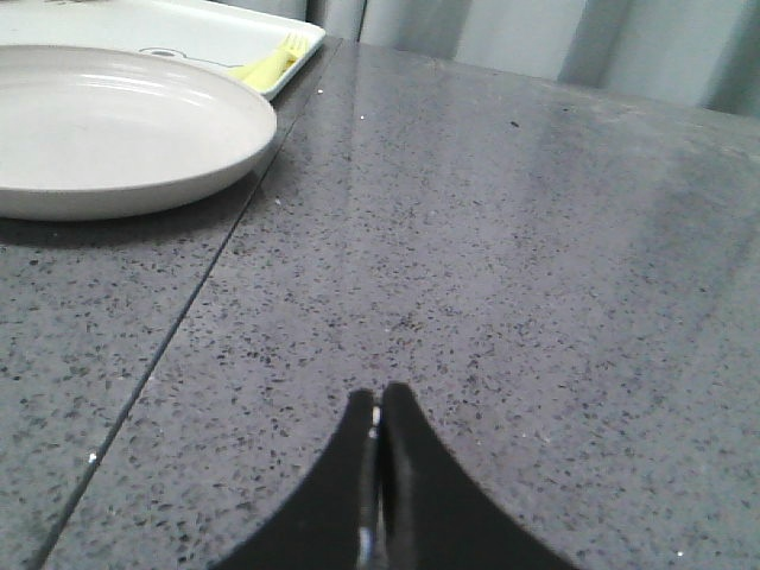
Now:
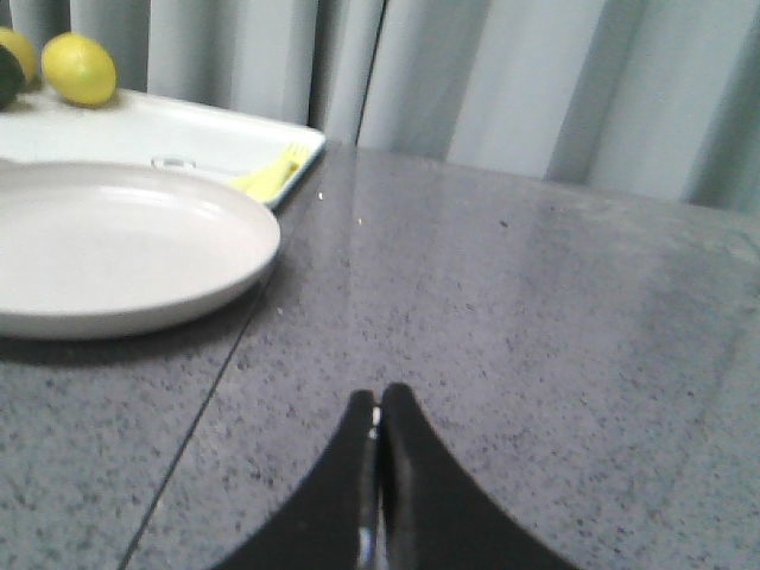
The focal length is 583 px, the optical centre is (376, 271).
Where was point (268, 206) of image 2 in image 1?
[265, 96]
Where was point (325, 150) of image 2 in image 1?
[325, 45]
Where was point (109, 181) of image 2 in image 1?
[94, 65]
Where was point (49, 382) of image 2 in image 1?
[32, 262]
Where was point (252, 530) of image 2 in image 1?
[248, 404]
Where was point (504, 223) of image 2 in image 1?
[514, 123]
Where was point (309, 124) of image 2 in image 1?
[308, 20]
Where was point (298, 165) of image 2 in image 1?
[296, 58]
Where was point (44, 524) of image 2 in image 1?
[29, 393]
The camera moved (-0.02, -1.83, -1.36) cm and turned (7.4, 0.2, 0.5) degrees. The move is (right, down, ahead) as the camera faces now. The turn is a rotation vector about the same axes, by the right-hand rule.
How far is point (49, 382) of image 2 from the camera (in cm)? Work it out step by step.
Same point in image 1: (32, 262)
Lens distortion: small
Without the rotation = (32, 262) rotated by (-7.4, -0.2, -0.5) degrees = (27, 341)
Disparity in y = 341 − 382 = -41 px
Pixels from centre = 341 − 271 = 70 px
Depth = (focal length × move down − pixels from centre × move ahead) / disparity = (583 × (-1.83) − 70 × (-1.36)) / (-41) = (-1066.89 − (-95.2)) / (-41) = -971.69 / (-41) = 23.7 cm
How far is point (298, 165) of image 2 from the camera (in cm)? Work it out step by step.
Same point in image 1: (296, 58)
Lens distortion: small
Without the rotation = (296, 58) rotated by (-7.4, -0.2, -0.5) degrees = (295, 141)
Disparity in y = 141 − 165 = -24 px
Pixels from centre = 141 − 271 = -130 px
Depth = (focal length × move down − pixels from centre × move ahead) / disparity = (583 × (-1.83) − (-130) × (-1.36)) / (-24) = (-1066.89 − 176.8) / (-24) = -1243.69 / (-24) = 51.8 cm
